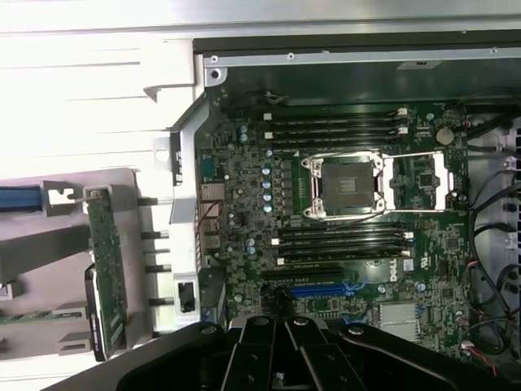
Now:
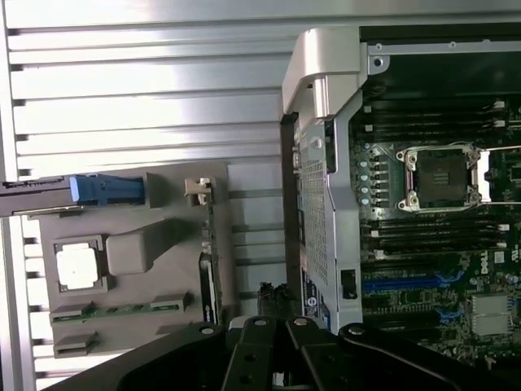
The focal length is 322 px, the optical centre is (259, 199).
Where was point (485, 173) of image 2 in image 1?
[390, 181]
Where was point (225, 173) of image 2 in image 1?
[132, 181]
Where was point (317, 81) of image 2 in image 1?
[157, 93]
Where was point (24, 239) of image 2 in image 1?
out of view
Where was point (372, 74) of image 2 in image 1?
[209, 86]
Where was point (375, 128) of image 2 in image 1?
[277, 135]
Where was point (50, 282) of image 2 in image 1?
out of view
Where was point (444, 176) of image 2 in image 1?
[350, 183]
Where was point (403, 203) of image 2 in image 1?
[309, 210]
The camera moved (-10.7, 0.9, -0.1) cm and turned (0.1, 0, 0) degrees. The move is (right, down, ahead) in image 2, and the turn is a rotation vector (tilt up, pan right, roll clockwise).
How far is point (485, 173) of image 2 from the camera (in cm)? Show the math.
In image 1: (390, 181)
Lens distortion: small
Without the rotation = (390, 181) rotated by (-0.1, 0, 0) degrees = (390, 182)
Parallax in x = 390 - 485 = -95 px
Pixels from centre = 390 - 259 = 131 px
Depth = (focal length * move right - pixels from centre * move ahead) / parallax = (322 * (-10.7) - 131 * (-0.1)) / (-95) = (-3445.4 - (-13.1)) / (-95) = -3432.3 / (-95) = 36.1 cm
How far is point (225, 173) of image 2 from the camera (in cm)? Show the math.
In image 1: (132, 181)
Lens distortion: small
Without the rotation = (132, 181) rotated by (-0.1, 0, 0) degrees = (132, 182)
Parallax in x = 132 - 225 = -93 px
Pixels from centre = 132 - 259 = -127 px
Depth = (focal length * move right - pixels from centre * move ahead) / parallax = (322 * (-10.7) - (-127) * (-0.1)) / (-93) = (-3445.4 - 12.7) / (-93) = -3458.1 / (-93) = 37.2 cm
